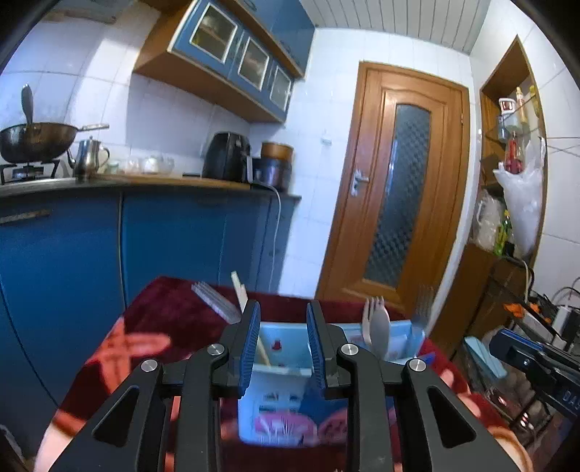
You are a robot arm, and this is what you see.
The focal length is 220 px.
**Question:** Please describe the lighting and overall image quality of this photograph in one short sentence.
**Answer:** The room is adequately lit, although the image is somewhat soft and lacks fine detail.

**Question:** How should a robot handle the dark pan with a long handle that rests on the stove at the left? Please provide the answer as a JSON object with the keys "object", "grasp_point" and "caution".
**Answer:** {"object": "dark pan", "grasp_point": "the long handle", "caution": "Treat the pan as possibly hot, keep it level, and take care not to knock the utensil resting in it."}

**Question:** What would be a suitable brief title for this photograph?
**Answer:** Kitchen View from a Gripper Camera

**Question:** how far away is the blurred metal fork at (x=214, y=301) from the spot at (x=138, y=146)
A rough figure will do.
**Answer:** 43 in

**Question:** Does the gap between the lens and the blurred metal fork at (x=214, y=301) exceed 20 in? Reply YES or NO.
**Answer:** NO

